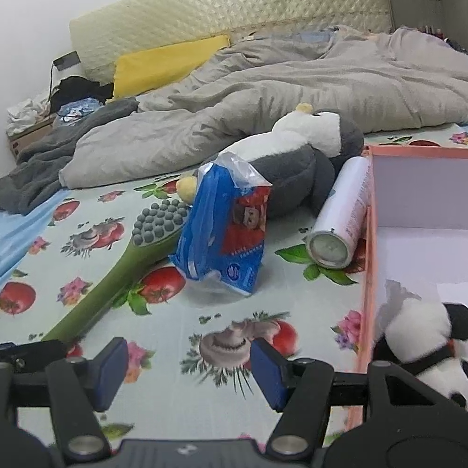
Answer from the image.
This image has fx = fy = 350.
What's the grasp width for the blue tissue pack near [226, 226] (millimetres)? 86
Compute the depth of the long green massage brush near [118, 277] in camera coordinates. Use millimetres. 466
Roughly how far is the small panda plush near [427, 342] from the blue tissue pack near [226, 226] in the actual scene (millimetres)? 244
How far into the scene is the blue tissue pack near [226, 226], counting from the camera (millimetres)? 386
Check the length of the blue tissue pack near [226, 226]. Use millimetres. 137
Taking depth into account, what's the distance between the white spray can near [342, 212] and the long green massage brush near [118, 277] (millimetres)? 302
